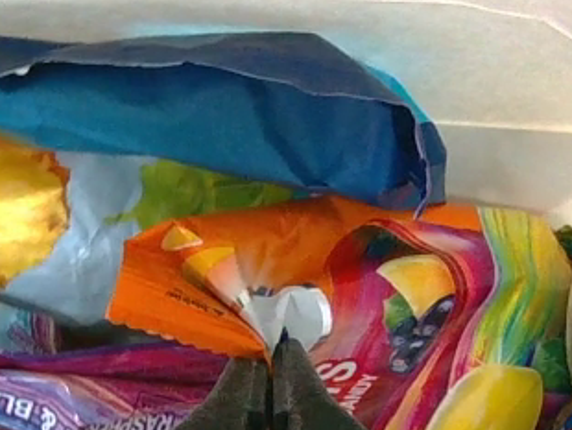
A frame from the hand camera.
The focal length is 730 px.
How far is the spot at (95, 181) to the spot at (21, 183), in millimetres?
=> 17 millimetres
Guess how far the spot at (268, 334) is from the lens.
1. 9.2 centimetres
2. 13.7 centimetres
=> 2.
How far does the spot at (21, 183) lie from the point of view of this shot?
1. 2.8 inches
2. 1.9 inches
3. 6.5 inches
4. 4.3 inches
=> 3.
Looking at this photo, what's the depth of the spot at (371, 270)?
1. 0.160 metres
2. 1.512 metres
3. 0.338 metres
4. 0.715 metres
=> 1.
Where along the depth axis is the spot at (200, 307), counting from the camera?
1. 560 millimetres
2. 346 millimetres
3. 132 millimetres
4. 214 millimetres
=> 3.
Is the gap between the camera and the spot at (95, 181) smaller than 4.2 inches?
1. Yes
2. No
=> 2.
